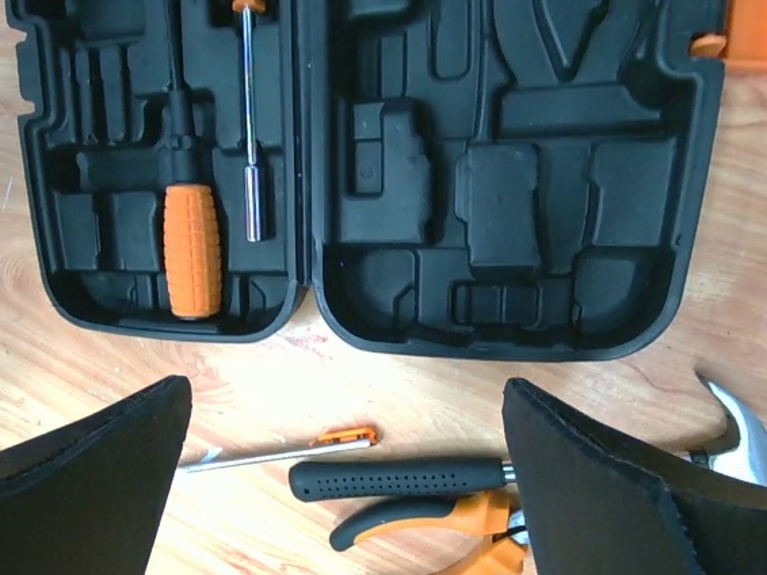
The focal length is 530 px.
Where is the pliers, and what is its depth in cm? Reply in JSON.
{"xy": [484, 514], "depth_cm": 23.8}
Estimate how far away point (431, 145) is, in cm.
22.0
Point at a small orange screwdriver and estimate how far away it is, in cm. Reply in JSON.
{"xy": [191, 240], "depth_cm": 24.4}
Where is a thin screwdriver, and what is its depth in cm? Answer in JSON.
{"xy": [252, 206], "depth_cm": 23.9}
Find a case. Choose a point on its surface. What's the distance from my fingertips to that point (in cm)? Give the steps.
Where the fingertips would meet: at (344, 391), depth ≈ 14.9 cm
Case: at (487, 166), depth ≈ 20.6 cm
Forward = object depth − fingertip depth = 20.6 − 14.9 = 5.7 cm
Right of the fingertips ≈ 5.3 cm
Down from the fingertips ≈ -8.1 cm
Distance = √(forward² + right² + down²) = √(5.7² + 5.3² + (-8.1)²) = 11.2 cm
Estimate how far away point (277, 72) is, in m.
0.226
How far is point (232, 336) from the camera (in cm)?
24.2
